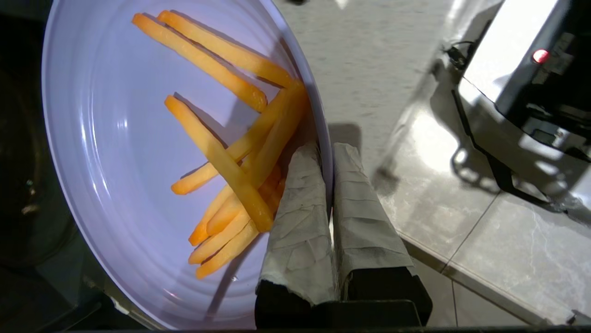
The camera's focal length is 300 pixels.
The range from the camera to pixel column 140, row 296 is 19.8 cm.
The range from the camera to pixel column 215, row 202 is 18.7 cm.
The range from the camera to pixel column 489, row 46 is 66.7 cm.
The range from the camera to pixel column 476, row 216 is 95.1 cm.
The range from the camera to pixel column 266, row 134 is 15.0 cm.
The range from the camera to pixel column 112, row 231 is 21.2 cm.
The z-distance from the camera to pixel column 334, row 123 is 23.6 cm.
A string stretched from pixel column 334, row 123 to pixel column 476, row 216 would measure 91.9 cm.
